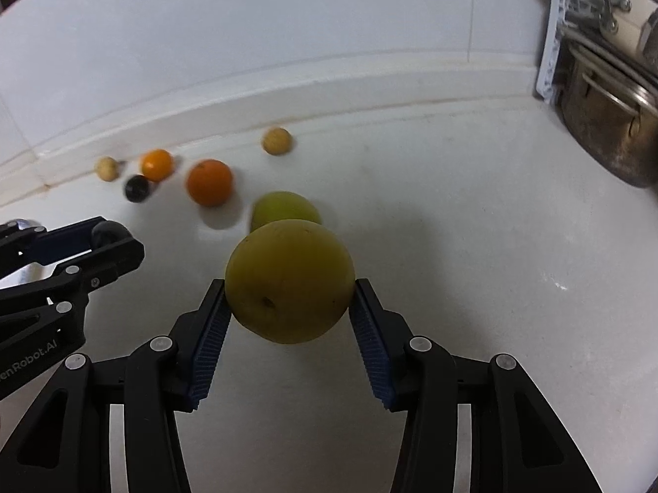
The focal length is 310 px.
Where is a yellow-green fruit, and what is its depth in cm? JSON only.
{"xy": [289, 277], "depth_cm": 9.6}
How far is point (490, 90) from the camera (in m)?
0.310
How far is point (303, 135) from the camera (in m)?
0.305
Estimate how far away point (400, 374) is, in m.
0.067
